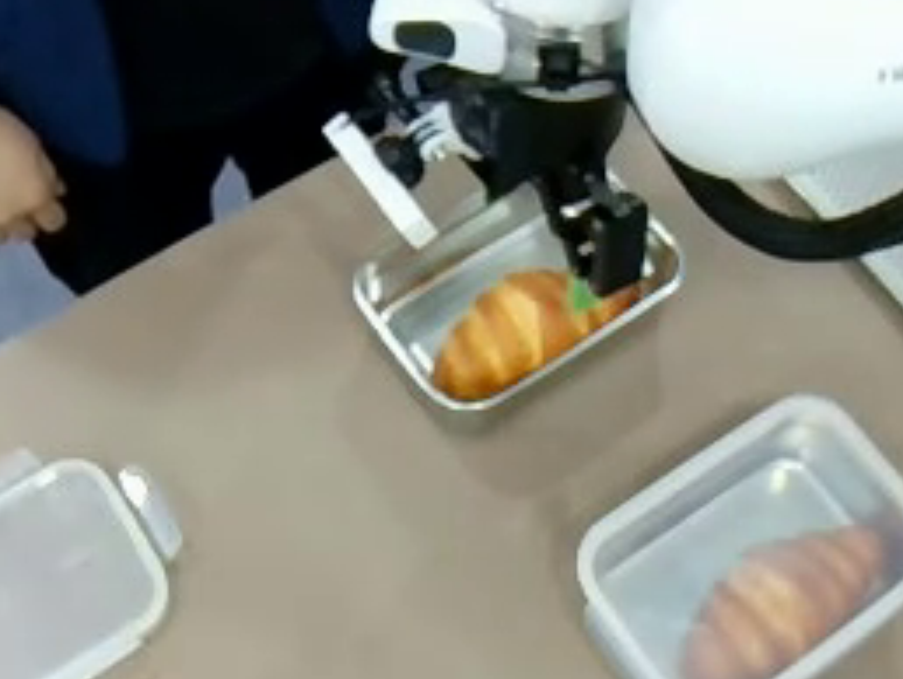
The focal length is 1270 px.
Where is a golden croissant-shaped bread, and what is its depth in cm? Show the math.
Position in the image: (789, 593)
Edges: (743, 561), (812, 649)
Size in pixels = √((812 − 743)² + (649 − 561)²) = 112 px
Physical size ≈ 6.3 cm
Depth = focal length × physical size ÷ size in pixels = 1270 × 6.3 ÷ 112 = 71.4 cm
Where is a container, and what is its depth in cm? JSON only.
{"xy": [796, 470], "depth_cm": 74.2}
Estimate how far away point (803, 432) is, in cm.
71.4
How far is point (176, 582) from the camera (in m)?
0.753
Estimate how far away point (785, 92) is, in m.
0.432
